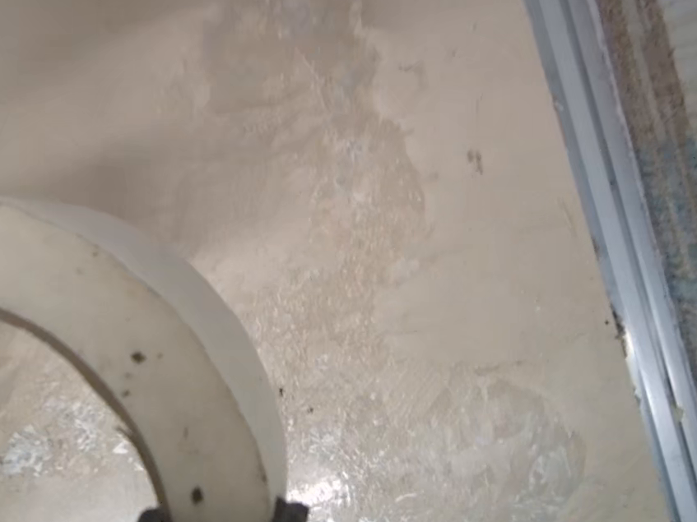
Input: If I'm looking through this camera, how far away is the point at (304, 358)?
1: 25.1 cm
2: 50.9 cm
Output: 1
Input: Compare the depth of the point at (157, 482) and the point at (680, 201); which is closer to the camera?
1: the point at (157, 482)
2: the point at (680, 201)
Output: 1
Input: the depth at the point at (398, 339)?
1: 55.0 cm
2: 26.4 cm
3: 114.4 cm
4: 12.7 cm
Output: 2
